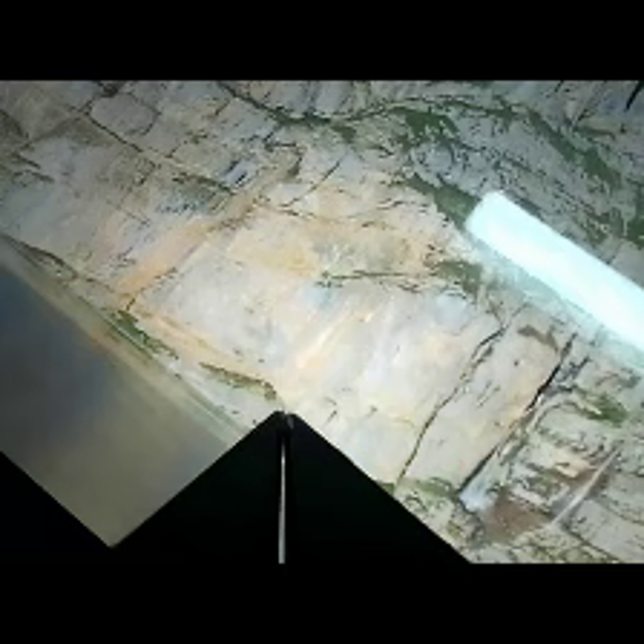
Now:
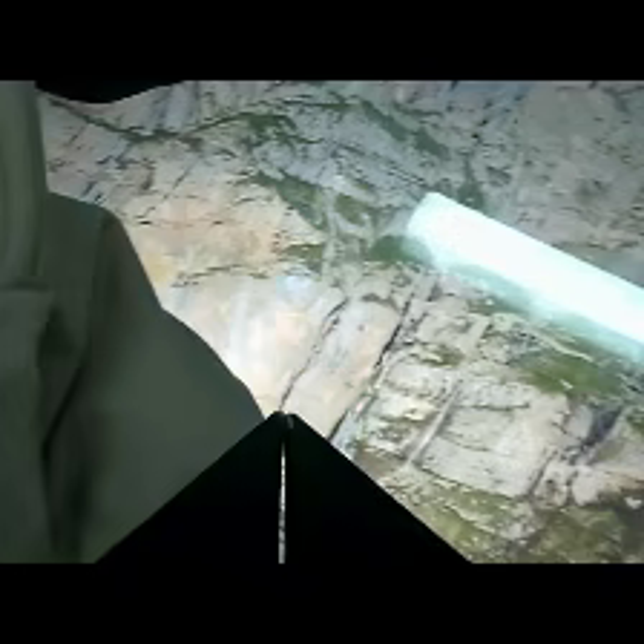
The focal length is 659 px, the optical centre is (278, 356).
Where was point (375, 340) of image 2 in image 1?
[530, 379]
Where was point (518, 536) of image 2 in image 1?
out of view
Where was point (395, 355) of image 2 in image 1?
[550, 399]
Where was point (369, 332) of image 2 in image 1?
[524, 369]
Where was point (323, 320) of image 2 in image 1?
[475, 348]
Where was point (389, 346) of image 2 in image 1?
[545, 388]
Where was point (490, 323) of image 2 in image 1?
out of view
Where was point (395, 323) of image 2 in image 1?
[553, 364]
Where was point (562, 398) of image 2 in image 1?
out of view
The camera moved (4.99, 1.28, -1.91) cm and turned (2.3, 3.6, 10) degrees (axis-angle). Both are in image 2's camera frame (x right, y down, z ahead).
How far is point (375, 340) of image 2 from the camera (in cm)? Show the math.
Same point in image 1: (530, 379)
Lens distortion: small
Corrected for the turn = (530, 379) rotated by (-2.3, -3.6, -10) degrees = (486, 365)
Shift in x = 486 − 375 = 111 px
Pixels from centre = 486 − 278 = 208 px
Depth = (focal length × move right − pixels from centre × move ahead) / shift = (659 × 4.99 − 208 × (-1.91)) / 111 = (3288.41 − (-397.28)) / 111 = 3685.69 / 111 = 33.2 cm
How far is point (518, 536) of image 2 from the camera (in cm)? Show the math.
Same point in image 1: out of view, so can't triangulate
Depth ≈ 31.5 cm
